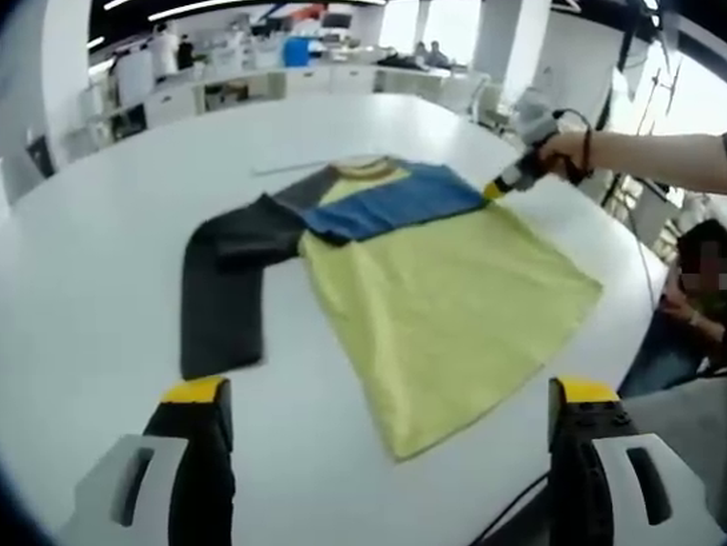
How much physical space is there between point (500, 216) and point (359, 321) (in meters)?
0.30

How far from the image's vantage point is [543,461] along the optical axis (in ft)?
0.54

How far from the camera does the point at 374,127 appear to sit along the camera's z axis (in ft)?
2.18

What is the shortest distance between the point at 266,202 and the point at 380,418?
318 mm

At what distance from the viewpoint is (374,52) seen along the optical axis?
7.708 ft

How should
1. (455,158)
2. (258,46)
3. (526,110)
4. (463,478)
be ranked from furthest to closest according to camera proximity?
(258,46)
(455,158)
(526,110)
(463,478)

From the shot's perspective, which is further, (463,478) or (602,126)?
(602,126)

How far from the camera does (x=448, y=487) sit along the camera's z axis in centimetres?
15.9

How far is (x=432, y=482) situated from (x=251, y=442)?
138 mm

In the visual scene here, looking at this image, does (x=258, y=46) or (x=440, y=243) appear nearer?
(x=440, y=243)

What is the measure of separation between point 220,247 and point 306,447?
0.24 meters

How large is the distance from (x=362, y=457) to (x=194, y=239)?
1.006ft

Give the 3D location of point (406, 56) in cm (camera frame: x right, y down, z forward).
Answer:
(36.9, -210.6, 215.7)

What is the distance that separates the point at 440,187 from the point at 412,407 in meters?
0.36

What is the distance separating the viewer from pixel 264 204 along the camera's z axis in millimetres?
379

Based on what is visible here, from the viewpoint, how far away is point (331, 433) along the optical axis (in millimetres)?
189

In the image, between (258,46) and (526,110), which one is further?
(258,46)

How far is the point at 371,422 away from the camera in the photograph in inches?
7.77

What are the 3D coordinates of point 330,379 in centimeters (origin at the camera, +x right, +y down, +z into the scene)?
(-2.8, 8.8, 22.1)

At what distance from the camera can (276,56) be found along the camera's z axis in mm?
1710

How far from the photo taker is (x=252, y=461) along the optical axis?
0.543 ft

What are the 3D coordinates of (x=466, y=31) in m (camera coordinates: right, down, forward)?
(1.800, -4.504, 3.579)

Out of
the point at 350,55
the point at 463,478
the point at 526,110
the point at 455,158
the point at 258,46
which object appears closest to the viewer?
the point at 463,478
